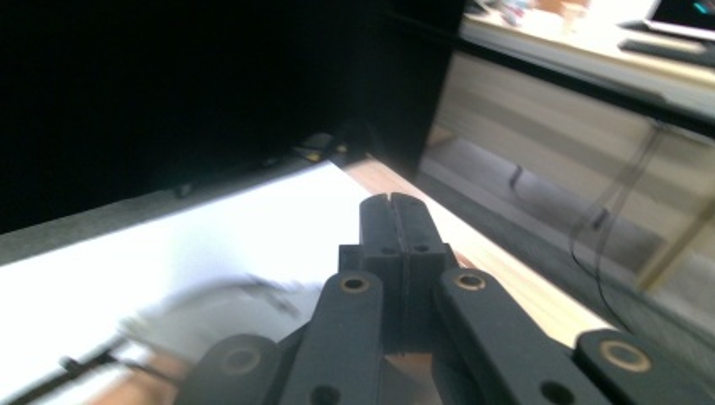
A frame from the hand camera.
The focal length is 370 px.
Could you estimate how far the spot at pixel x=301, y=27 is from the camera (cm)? 121.3 centimeters
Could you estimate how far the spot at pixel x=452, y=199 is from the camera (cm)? 174.3 centimeters
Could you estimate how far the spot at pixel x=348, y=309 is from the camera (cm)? 6.4 centimeters
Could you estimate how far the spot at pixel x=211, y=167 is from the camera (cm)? 138.3 centimeters
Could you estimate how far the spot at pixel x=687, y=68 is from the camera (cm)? 107.0 centimeters
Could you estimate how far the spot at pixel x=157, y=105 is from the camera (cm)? 110.6 centimeters
